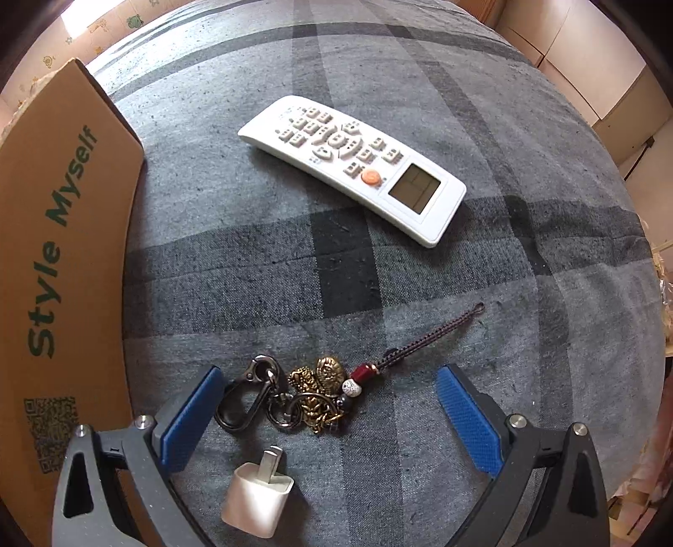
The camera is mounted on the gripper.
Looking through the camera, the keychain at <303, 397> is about 4.2 inches away.
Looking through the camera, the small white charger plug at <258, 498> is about 3.2 inches away.
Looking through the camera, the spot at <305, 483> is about 3.9 inches away.
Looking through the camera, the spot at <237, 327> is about 4.6 inches away.
